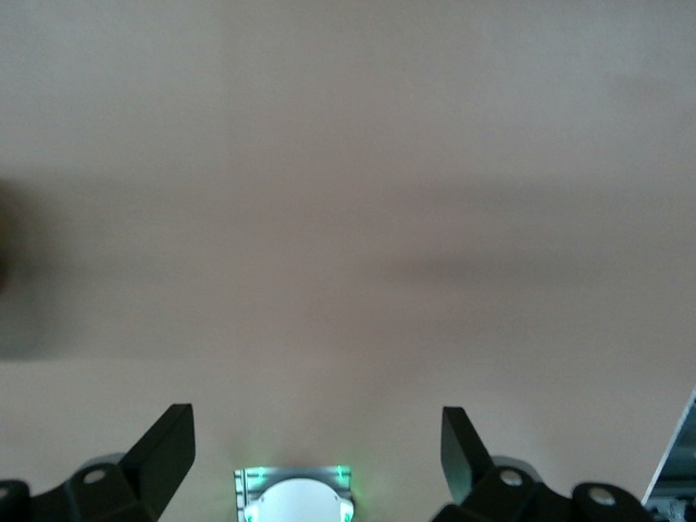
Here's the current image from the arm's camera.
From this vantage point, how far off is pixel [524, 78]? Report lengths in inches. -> About 19.6 inches from the camera.
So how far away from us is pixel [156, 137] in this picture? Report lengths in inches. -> Estimated at 19.4 inches.
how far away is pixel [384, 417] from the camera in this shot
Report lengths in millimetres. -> It's about 677 millimetres away.
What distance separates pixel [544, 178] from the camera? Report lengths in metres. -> Depth: 0.548 metres.
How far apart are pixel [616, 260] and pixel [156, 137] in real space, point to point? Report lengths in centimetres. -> Somewhere around 63.8 centimetres.
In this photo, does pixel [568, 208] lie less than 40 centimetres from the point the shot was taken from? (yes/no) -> No.
